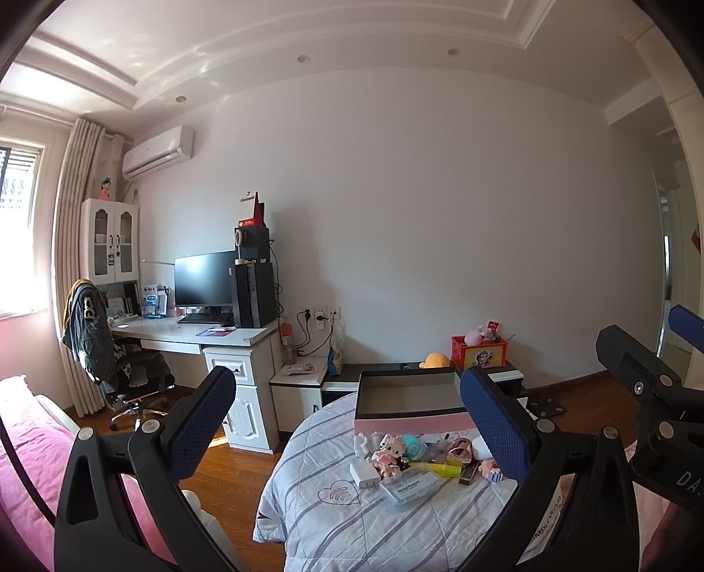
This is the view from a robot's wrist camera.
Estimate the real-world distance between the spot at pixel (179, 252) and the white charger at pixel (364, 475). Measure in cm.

212 cm

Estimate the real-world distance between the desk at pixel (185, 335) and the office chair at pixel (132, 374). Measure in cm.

55 cm

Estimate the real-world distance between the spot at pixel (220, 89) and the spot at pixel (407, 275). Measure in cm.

211 cm

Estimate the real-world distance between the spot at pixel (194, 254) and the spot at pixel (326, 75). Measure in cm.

174 cm

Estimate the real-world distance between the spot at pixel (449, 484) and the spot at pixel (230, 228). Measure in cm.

193 cm

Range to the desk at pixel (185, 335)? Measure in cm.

136 cm

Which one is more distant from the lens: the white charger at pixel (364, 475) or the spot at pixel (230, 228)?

The spot at pixel (230, 228)

